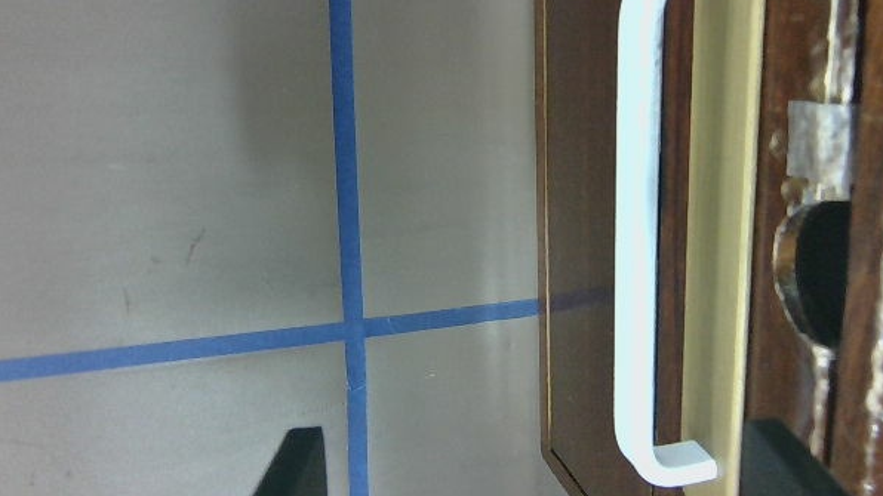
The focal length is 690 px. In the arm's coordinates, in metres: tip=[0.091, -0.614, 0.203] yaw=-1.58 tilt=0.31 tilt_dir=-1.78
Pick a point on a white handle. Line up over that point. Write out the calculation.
White handle: at (671, 464)
Where the gripper would land: (387, 245)
Gap right in the image ≈ 0.062 m
Gap up in the image ≈ -0.040 m
Image right, in the arm's axes = (cos(yaw), sin(yaw)) = (cos(-1.58), sin(-1.58)) = (-0.009, -1.000)
Image up, in the arm's axes = (-sin(yaw), cos(yaw)) = (1.000, -0.009)
Move = gap right * image right + gap up * image up = 0.062 * (-0.009, -1.000) + (-0.040) * (1.000, -0.009) = (-0.041, -0.062) m
New position = tip + move = (0.091, -0.614) + (-0.041, -0.062) = (0.050, -0.676) m
Length of the move = sqrt((-0.041)^2 + (-0.062)^2) = 0.074 m
Lined up before moving (within 0.02 m)? 0.074 >= 0.02, so no
